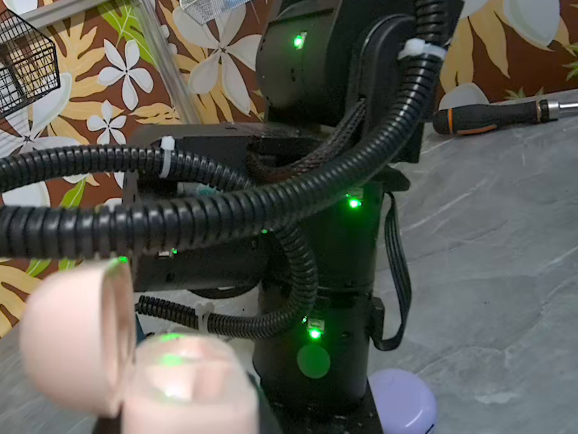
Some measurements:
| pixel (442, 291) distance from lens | 43.1 cm |
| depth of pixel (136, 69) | 86.7 cm |
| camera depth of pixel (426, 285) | 44.2 cm |
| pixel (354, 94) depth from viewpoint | 16.9 cm |
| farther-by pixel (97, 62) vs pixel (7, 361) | 24.3 cm |
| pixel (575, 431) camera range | 31.7 cm |
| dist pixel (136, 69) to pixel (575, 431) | 84.4 cm |
